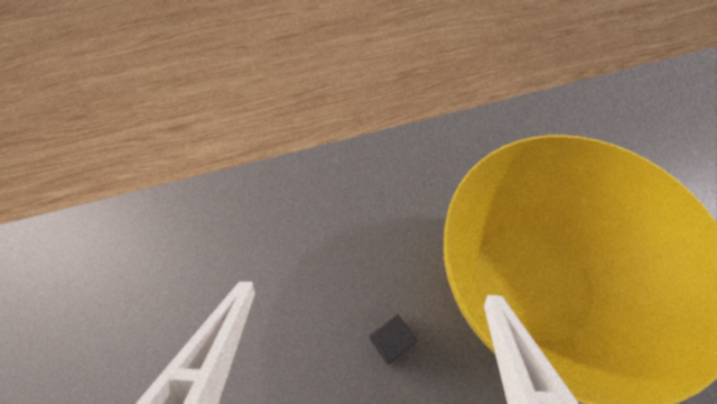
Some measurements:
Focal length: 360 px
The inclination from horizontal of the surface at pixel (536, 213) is 55°.
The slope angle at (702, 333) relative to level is 77°.
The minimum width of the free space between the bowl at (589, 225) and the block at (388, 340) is 0.042 metres.
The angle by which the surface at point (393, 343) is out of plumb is 90°.
